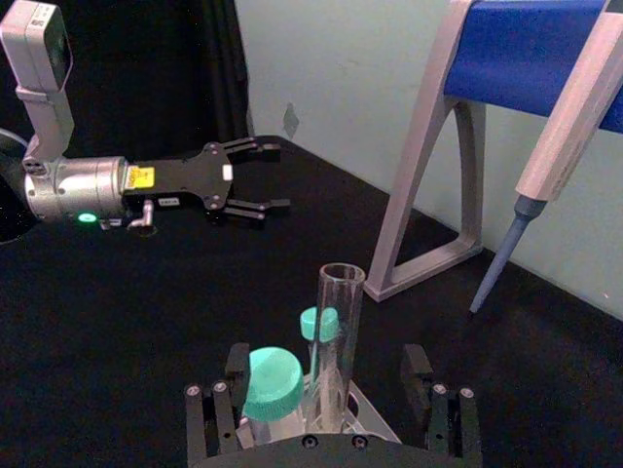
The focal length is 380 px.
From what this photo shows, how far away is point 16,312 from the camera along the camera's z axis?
403 millimetres

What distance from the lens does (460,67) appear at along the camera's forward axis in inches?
11.63

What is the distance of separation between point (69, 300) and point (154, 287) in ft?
0.29

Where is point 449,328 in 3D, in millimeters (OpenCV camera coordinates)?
(133, 89, 363)

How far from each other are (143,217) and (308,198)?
29.8cm

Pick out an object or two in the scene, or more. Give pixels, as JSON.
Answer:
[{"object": "test tube", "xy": [339, 327]}]

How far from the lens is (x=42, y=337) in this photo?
370mm

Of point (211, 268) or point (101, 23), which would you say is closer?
point (211, 268)

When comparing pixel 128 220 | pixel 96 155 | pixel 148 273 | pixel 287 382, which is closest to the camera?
pixel 287 382

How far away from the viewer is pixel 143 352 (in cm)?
34.8

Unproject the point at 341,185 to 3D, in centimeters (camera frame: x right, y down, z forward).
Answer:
(5.2, -7.9, 62.7)

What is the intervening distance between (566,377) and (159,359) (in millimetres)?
346

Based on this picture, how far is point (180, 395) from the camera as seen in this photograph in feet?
1.01

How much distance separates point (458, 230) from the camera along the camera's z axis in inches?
20.00

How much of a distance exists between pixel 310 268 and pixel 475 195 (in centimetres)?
19.8

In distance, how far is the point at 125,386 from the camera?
0.32m

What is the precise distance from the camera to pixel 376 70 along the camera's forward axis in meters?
0.54

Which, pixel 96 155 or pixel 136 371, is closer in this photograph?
pixel 136 371
